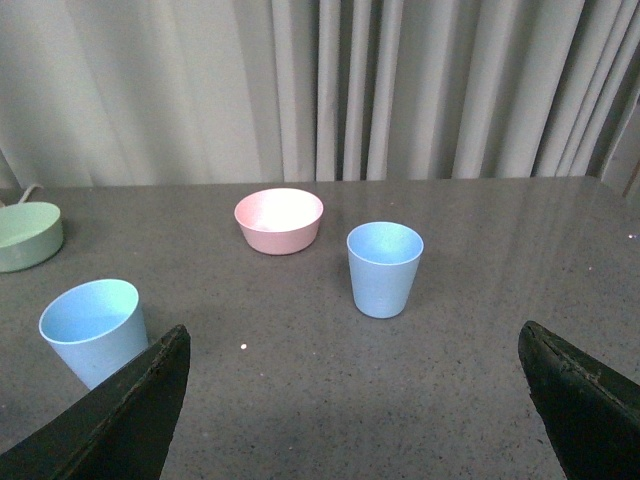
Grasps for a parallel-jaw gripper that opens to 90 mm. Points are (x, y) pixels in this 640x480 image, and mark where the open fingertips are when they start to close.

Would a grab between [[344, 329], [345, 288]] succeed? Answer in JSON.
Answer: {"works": false, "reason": "misses"}

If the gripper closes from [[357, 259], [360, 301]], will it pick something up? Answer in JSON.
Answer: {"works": true}

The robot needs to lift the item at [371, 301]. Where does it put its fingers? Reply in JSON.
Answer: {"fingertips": [[339, 278], [424, 286]]}

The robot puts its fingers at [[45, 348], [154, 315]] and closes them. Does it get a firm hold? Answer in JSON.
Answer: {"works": true}

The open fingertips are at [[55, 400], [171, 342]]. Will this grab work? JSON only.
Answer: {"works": false, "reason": "slips"}

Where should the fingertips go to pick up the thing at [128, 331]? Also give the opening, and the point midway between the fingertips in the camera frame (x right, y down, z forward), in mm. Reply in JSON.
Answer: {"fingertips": [[42, 357], [152, 310]], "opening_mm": 90, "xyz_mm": [-190, 76, 343]}

